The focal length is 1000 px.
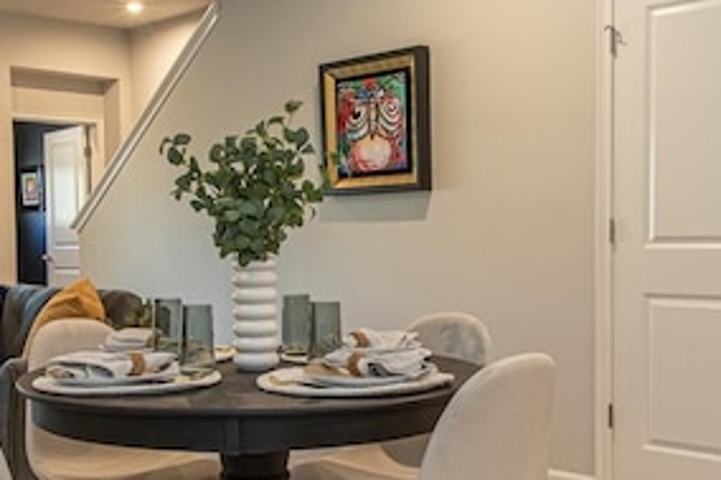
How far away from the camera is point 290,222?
229 centimetres

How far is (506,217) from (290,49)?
1.54m

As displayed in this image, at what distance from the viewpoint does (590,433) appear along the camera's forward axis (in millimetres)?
3971

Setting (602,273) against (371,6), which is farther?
(371,6)

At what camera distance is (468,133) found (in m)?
4.31

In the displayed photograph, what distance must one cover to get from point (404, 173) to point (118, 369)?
101 inches

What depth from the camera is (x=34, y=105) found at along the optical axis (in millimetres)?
7551

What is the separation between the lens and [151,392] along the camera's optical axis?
201 cm

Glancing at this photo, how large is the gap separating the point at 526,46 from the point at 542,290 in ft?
3.21

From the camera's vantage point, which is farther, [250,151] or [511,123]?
[511,123]

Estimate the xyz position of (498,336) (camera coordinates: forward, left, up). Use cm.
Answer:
(421, -57, -41)

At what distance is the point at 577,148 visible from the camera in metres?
3.96

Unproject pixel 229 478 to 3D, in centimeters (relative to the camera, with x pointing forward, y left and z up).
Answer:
(228, 31, -56)

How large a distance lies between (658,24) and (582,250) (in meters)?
0.87

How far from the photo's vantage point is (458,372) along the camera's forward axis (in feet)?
7.80

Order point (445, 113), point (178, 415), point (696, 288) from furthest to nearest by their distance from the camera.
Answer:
point (445, 113) → point (696, 288) → point (178, 415)

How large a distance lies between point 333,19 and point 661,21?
165 cm

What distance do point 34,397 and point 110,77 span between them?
6.20 meters

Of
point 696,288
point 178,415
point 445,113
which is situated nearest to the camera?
point 178,415

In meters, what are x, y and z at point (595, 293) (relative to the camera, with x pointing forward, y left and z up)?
(3.92, -0.90, -0.21)

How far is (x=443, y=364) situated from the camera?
8.17 feet

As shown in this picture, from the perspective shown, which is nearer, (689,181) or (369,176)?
(689,181)

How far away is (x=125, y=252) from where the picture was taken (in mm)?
6060
